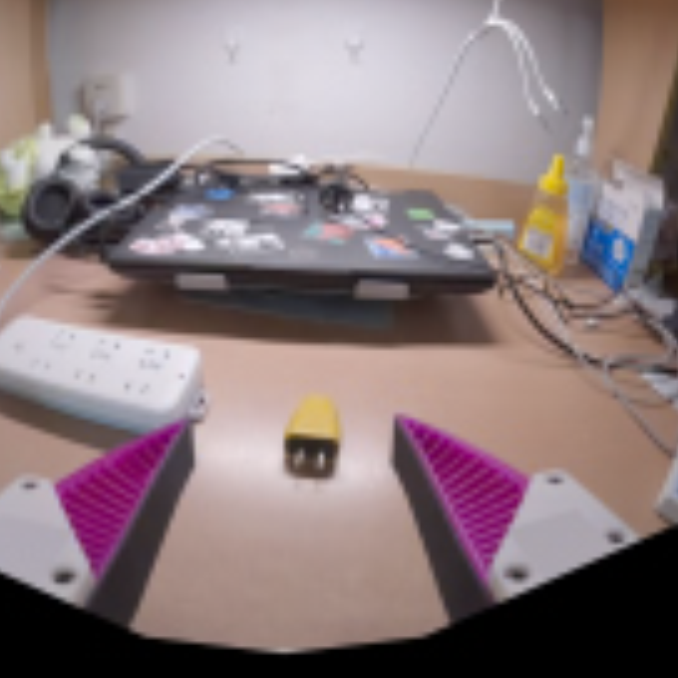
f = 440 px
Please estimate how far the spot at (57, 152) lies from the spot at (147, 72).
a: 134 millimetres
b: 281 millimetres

b

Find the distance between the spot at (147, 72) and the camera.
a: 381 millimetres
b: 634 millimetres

b

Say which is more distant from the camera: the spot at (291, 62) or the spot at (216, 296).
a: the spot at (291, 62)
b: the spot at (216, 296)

a

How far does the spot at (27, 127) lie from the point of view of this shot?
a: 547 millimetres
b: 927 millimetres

a

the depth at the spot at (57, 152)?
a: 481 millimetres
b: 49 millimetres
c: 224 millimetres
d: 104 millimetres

a

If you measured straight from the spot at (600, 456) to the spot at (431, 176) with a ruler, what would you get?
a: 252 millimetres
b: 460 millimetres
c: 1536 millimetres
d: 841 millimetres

b

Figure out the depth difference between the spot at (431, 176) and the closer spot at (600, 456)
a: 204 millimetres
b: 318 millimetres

b

